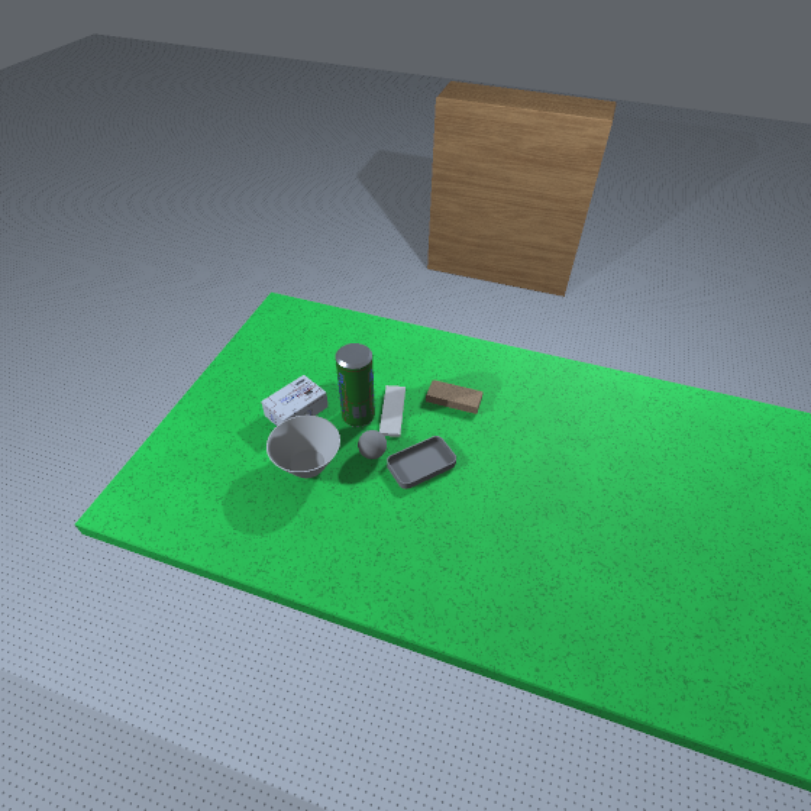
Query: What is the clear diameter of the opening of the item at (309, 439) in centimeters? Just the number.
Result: 10.0
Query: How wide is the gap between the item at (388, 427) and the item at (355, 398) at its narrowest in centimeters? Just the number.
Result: 1.1
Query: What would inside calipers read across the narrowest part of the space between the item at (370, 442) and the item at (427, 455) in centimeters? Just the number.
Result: 0.9
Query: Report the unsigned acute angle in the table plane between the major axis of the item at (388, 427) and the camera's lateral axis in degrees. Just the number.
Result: 85
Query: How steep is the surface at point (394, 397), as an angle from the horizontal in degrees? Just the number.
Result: 0
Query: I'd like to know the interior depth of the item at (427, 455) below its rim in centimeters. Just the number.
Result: 1.1
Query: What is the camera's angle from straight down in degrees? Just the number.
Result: 43
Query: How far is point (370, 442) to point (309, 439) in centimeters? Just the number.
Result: 9.8
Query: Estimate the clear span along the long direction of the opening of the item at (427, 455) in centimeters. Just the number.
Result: 9.1
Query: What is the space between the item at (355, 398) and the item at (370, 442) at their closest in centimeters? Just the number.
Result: 3.2
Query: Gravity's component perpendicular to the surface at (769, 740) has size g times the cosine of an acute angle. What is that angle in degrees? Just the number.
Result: 0
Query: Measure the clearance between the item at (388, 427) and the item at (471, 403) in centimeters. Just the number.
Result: 3.5
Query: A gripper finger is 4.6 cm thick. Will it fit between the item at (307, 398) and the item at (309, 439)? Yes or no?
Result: no
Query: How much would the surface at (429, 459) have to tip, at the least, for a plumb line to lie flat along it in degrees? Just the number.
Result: 90
